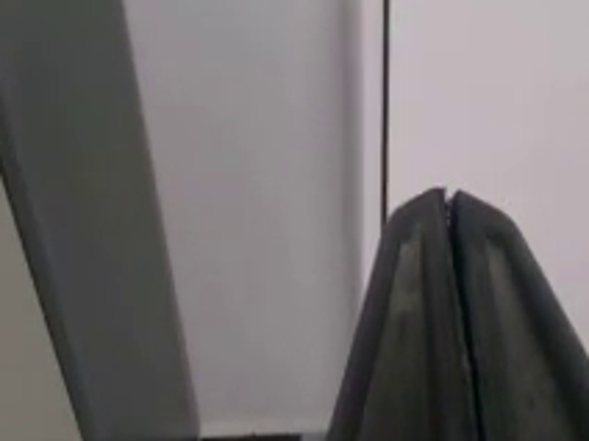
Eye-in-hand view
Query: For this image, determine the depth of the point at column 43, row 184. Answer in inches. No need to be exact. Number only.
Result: 19
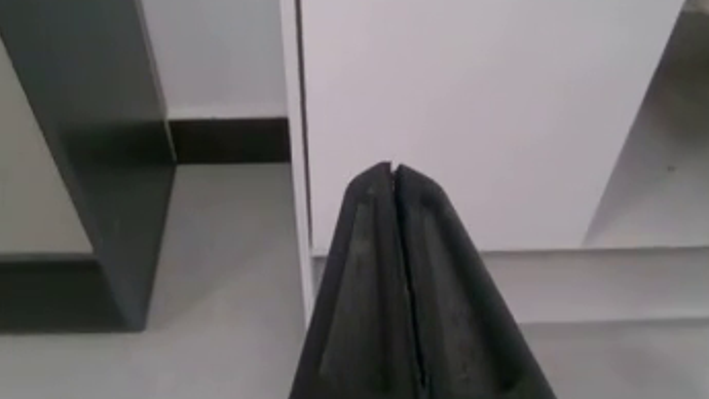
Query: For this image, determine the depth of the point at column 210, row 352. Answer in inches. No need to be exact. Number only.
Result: 26
